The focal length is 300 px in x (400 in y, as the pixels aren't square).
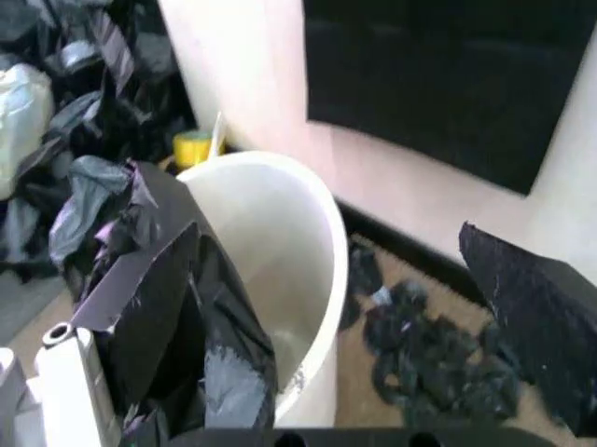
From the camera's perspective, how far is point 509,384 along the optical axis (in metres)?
0.42

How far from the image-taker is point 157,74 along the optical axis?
734mm

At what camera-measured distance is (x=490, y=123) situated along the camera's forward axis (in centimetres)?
32.2

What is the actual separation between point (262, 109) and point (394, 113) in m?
0.32

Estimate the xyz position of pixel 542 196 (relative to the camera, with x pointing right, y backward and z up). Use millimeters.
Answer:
(295, -356, 26)

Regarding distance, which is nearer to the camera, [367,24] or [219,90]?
[367,24]

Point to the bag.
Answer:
(187,316)

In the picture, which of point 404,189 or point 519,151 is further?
point 404,189

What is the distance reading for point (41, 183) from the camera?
0.64 m

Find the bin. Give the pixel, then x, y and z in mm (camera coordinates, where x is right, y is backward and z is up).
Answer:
[280, 242], at (-19, -402, -17)

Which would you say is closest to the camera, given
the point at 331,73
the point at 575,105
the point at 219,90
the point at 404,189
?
the point at 575,105

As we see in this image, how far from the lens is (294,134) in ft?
1.98

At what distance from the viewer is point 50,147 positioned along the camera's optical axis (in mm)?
658

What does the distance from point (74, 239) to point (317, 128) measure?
1.273ft

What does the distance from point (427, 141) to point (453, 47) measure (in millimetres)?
88

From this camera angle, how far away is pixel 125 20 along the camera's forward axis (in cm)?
73.6

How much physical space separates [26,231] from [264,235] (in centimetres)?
51.4

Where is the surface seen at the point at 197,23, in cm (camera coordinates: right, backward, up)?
(-20.4, -63.2, 31.7)

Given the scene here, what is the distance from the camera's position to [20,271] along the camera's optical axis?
673 millimetres
